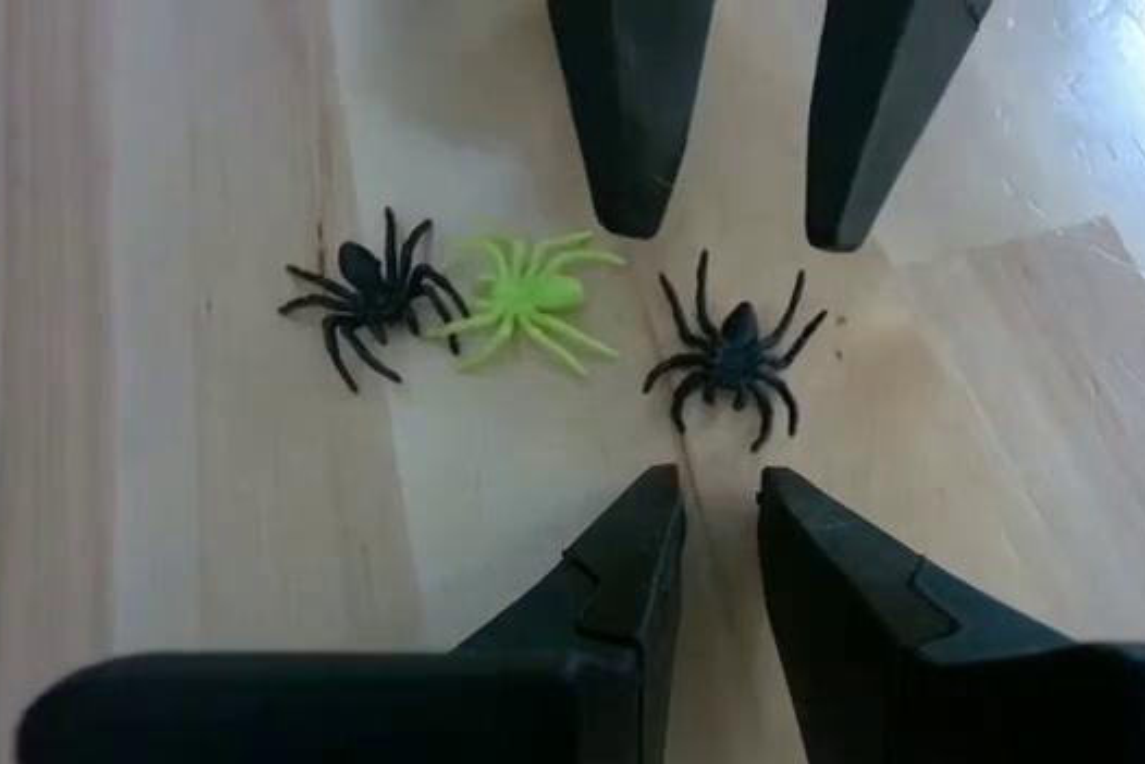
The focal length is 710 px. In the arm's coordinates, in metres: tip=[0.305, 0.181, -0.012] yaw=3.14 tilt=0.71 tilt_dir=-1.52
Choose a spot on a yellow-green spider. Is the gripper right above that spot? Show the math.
Yellow-green spider: at (527, 299)
Going straight down, the gripper lands at: (736, 513)
Error right in the picture ≈ -0.034 m
Error up in the picture ≈ 0.036 m
Picture right, in the arm's axes = (cos(yaw), sin(yaw)) = (cos(3.14), sin(3.14)) = (-1.000, 0.002)
Picture up, in the arm's axes = (-sin(yaw), cos(yaw)) = (-0.002, -1.000)
Move = error right × picture right + error up × picture up = -0.034 × (-1.000, 0.002) + 0.036 × (-0.002, -1.000) = (0.034, -0.036) m
New position = tip + move = (0.305, 0.181) + (0.034, -0.036) = (0.339, 0.145) m
Length of the move = √(0.034² + (-0.036)²) = 0.050 m
Lined up (within 0.02 m)? 0.050 ≥ 0.02, so no
